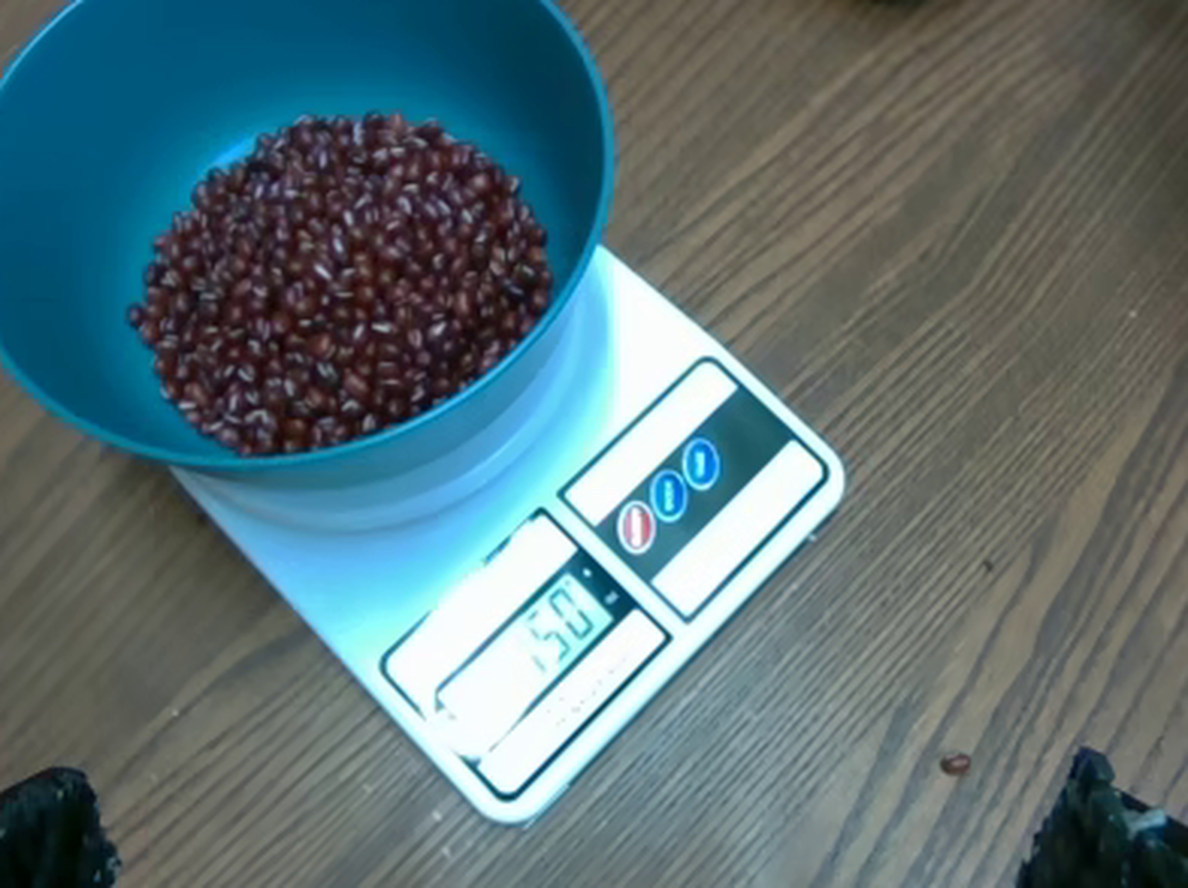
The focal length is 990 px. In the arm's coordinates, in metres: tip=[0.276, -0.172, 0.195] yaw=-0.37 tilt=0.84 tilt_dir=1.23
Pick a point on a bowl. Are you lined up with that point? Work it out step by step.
Bowl: pixel (258, 28)
Going straight down, the gripper lands at: (607, 858)
Error right in the image: about -0.105 m
Error up in the image: about 0.233 m
Image right, in the arm's axes = (cos(yaw), sin(yaw)) = (cos(-0.37), sin(-0.37)) = (0.932, -0.362)
Image up, in the arm's axes = (-sin(yaw), cos(yaw)) = (0.362, 0.932)
Move = error right * image right + error up * image up = -0.105 * (0.932, -0.362) + 0.233 * (0.362, 0.932) = (-0.014, 0.255) m
Goal = tip + move = (0.276, -0.172) + (-0.014, 0.255) = (0.262, 0.083) m
Length of the move = sqrt((-0.014)^2 + 0.255^2) = 0.255 m
Lined up (within 0.02 m)? 0.255 >= 0.02, so no
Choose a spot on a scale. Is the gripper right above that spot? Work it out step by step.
Scale: pixel (518, 578)
Going straight down, the gripper lands at: (607, 858)
Error right in the image: about -0.026 m
Error up in the image: about 0.078 m
Image right, in the arm's axes = (cos(yaw), sin(yaw)) = (cos(-0.37), sin(-0.37)) = (0.932, -0.362)
Image up, in the arm's axes = (-sin(yaw), cos(yaw)) = (0.362, 0.932)
Move = error right * image right + error up * image up = -0.026 * (0.932, -0.362) + 0.078 * (0.362, 0.932) = (0.004, 0.082) m
Goal = tip + move = (0.276, -0.172) + (0.004, 0.082) = (0.280, -0.090) m
Length of the move = sqrt(0.004^2 + 0.082^2) = 0.082 m
Lined up (within 0.02 m)? 0.082 >= 0.02, so no
